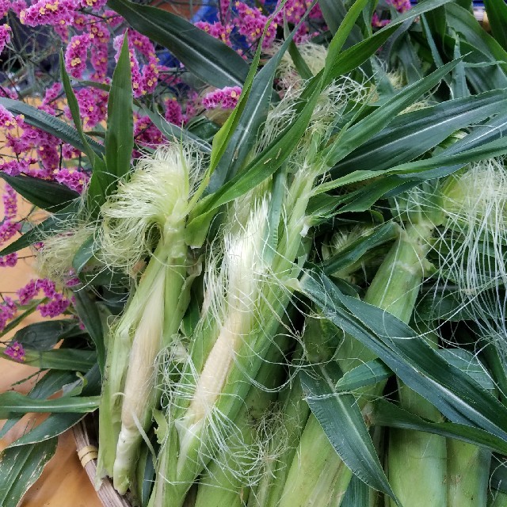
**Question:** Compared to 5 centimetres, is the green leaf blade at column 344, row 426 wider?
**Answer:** no

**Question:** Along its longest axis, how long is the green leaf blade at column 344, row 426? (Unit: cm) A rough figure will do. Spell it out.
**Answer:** eight centimetres

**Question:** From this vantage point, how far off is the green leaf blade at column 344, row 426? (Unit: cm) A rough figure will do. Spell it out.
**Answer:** forty centimetres

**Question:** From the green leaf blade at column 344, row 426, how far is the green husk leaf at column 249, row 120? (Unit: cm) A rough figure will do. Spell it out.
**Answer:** twenty centimetres

